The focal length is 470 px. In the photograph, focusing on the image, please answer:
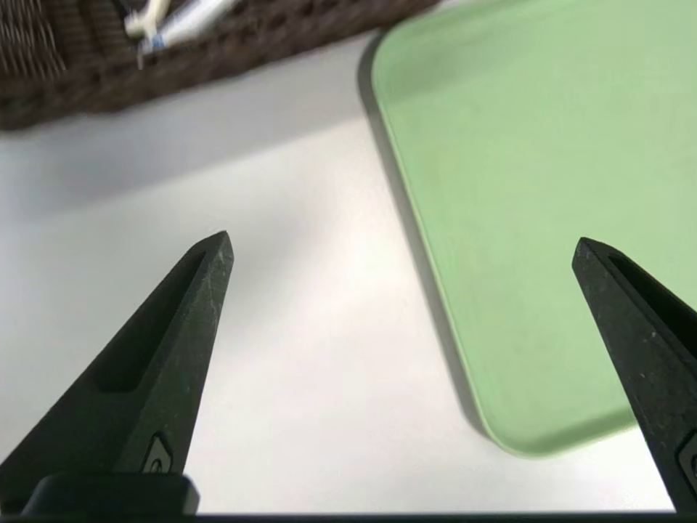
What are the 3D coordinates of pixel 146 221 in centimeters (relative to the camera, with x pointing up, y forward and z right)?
(2.4, 28.7, -12.2)

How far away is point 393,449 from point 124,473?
24.2cm

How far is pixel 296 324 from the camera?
0.929ft

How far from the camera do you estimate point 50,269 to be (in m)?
0.287

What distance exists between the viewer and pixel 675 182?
10.91 inches

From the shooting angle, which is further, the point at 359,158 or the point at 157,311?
the point at 359,158

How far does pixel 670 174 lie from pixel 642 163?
0.061 ft

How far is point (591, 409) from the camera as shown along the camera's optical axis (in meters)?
0.276

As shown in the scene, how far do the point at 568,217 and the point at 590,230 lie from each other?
1.6cm

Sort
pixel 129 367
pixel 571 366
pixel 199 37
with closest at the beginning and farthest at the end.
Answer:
pixel 129 367
pixel 199 37
pixel 571 366

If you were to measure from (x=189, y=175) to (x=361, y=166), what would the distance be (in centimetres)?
10.4

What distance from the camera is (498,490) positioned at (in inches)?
10.95

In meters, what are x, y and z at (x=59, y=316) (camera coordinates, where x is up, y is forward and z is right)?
(-0.033, 0.286, -0.174)

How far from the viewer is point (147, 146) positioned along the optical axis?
0.944 feet

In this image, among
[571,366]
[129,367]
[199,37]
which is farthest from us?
[571,366]

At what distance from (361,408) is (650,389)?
209 mm

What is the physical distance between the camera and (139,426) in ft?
0.232

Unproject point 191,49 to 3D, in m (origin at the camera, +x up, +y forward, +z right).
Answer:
(0.084, 0.187, -0.062)

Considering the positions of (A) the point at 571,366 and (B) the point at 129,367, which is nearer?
(B) the point at 129,367

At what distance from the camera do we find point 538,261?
27.8 cm

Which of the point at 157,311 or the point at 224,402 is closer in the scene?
the point at 157,311

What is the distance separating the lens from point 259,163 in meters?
0.286

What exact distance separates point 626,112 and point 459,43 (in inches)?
4.37
